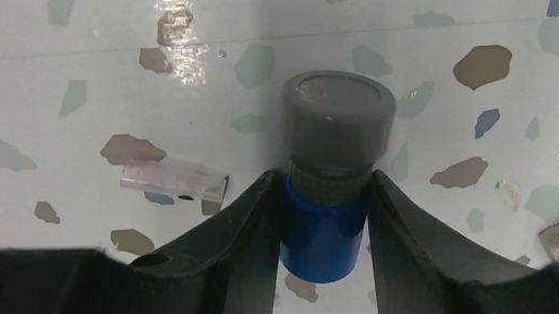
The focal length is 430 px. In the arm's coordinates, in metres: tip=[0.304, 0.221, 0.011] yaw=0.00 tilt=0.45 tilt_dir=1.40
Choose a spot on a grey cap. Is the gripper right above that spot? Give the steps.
Grey cap: at (337, 122)
Where the gripper would land: (323, 180)
Error right in the image ≈ 0.002 m
Error up in the image ≈ 0.033 m
Image right, in the arm's axes = (cos(yaw), sin(yaw)) = (cos(0.00), sin(0.00)) = (1.000, 0.000)
Image up, in the arm's axes = (-sin(yaw), cos(yaw)) = (0.000, 1.000)
Move = error right × image right + error up × image up = 0.002 × (1.000, 0.000) + 0.033 × (0.000, 1.000) = (0.002, 0.033) m
Target = tip + move = (0.304, 0.221) + (0.002, 0.033) = (0.306, 0.254) m
Distance to move = √(0.002² + 0.033²) = 0.033 m
Lined up (within 0.02 m)? 0.033 ≥ 0.02, so no
